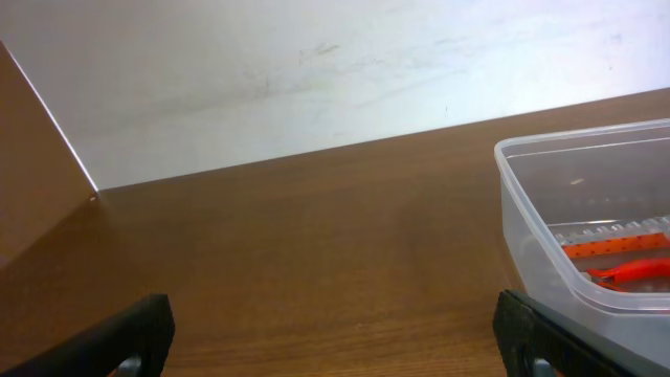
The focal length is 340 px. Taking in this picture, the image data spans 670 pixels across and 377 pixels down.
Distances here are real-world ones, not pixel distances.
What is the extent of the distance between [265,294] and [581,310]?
10.26 inches

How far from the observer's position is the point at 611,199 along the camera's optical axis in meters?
0.317

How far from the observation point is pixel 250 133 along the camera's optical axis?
612mm

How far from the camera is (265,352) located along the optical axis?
283 mm

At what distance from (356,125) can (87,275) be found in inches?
17.85

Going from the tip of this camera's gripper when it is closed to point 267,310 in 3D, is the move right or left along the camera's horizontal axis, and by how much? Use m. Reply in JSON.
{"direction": "left", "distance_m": 0.064}

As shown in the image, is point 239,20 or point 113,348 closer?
point 113,348

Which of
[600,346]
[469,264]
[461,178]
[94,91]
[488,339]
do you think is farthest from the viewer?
[94,91]

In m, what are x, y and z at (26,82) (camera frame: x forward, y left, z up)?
(0.563, 0.516, 0.179)

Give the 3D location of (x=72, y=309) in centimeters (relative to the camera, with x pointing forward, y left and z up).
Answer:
(38.1, 29.8, -13.7)

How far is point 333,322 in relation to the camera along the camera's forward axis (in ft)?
0.970

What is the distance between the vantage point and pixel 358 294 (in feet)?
1.036

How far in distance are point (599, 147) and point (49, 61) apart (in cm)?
76.6

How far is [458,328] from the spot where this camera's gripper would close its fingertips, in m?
0.210

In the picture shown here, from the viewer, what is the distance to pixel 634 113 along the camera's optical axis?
504mm

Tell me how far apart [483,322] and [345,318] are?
0.111 metres

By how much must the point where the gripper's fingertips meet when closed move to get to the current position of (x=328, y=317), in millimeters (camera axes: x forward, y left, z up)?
(205, 6, -80)

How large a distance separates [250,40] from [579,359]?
1.879 feet

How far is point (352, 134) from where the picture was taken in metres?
0.610

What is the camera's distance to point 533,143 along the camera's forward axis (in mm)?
298

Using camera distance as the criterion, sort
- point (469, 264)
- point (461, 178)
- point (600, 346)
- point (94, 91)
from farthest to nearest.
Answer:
point (94, 91)
point (461, 178)
point (469, 264)
point (600, 346)

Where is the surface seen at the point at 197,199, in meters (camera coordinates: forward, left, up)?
(0.556, 0.227, -0.017)

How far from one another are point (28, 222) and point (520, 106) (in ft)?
2.727

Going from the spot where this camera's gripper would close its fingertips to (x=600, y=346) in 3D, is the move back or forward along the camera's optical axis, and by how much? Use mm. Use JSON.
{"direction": "back", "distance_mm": 33}

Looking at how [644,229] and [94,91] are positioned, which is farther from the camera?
[94,91]

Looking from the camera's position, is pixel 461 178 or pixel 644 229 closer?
pixel 644 229

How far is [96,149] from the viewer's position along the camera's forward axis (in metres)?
0.627
